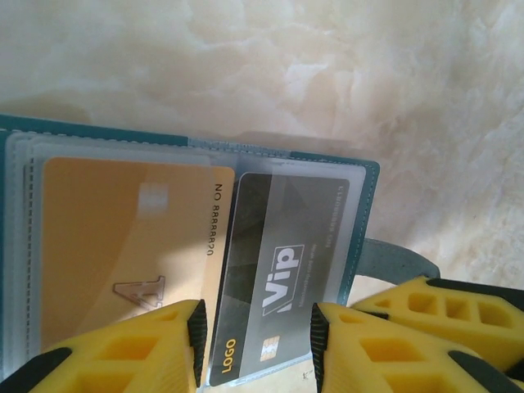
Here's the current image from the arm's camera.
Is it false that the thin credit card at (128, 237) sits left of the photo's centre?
No

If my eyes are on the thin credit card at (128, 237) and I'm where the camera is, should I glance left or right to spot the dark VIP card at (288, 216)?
Right

